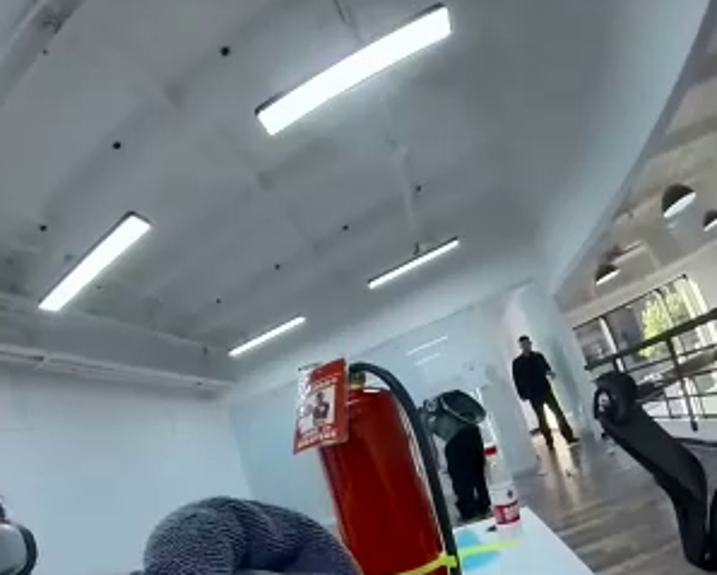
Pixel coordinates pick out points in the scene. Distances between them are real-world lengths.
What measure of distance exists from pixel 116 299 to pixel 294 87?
3.611 meters

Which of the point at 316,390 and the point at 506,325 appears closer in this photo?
the point at 316,390

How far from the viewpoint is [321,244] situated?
5.410 meters

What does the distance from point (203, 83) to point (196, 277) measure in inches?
105.96

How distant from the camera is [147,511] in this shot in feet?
10.992

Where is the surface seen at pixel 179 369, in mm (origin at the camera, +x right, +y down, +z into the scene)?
(-2677, 1185, 5022)

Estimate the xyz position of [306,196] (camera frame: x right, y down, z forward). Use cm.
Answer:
(-55.0, -105.9, 437.3)

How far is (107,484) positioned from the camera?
9.747 feet

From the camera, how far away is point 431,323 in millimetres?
5889

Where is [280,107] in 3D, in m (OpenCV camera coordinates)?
(-0.366, -1.022, 2.053)

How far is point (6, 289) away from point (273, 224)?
3222 mm

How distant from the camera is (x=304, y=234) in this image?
497.5 cm

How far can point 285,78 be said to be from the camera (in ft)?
9.497

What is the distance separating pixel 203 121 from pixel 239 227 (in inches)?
61.90

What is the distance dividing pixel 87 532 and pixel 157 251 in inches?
131.67

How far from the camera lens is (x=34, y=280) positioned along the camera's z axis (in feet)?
9.523

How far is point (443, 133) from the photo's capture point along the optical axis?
4.350 m

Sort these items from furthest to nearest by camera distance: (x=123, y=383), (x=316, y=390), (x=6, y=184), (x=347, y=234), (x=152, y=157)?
(x=347, y=234), (x=123, y=383), (x=152, y=157), (x=6, y=184), (x=316, y=390)

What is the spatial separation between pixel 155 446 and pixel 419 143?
497.4 centimetres

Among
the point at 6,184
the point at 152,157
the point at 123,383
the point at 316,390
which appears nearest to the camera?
the point at 316,390

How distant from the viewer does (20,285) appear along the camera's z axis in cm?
280.9

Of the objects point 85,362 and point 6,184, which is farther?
point 85,362

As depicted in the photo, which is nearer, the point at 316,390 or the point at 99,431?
the point at 316,390
